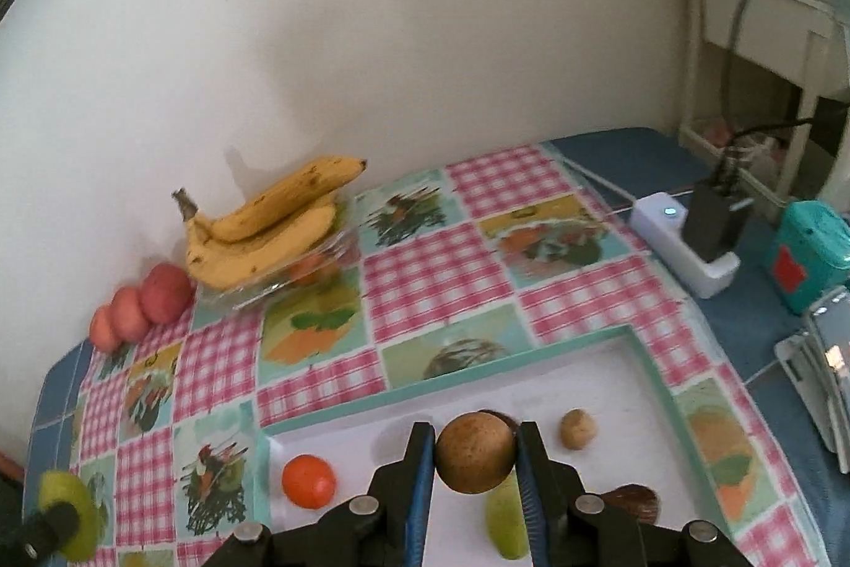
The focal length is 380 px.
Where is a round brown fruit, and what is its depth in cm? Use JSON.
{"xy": [474, 451], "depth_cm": 10.2}
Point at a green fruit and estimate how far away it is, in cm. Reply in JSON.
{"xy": [507, 521], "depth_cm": 18.9}
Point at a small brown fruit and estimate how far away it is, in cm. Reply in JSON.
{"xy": [578, 428], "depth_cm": 22.6}
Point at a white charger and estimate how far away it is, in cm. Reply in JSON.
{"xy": [683, 248], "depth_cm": 28.9}
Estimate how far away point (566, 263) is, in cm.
32.0
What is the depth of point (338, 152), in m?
0.403
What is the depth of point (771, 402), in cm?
22.7
